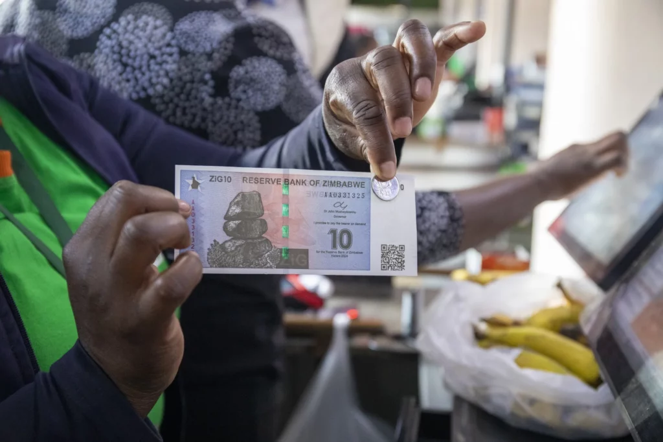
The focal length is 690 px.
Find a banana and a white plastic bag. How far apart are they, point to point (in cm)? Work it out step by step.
Banana: pixel (548, 348), depth ≈ 102.8 cm
White plastic bag: pixel (500, 367), depth ≈ 98.1 cm
Offset in the image plane ≈ 8.3 cm
Depth offset = 102.8 − 98.1 = 4.7 cm
Distance = √(offset in the image plane² + depth offset²) = √(8.3² + 4.7²) = 9.5 cm
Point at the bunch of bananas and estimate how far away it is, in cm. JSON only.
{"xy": [545, 340], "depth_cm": 103.4}
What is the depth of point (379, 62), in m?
0.68
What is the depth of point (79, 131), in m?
0.80
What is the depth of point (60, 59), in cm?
82.3
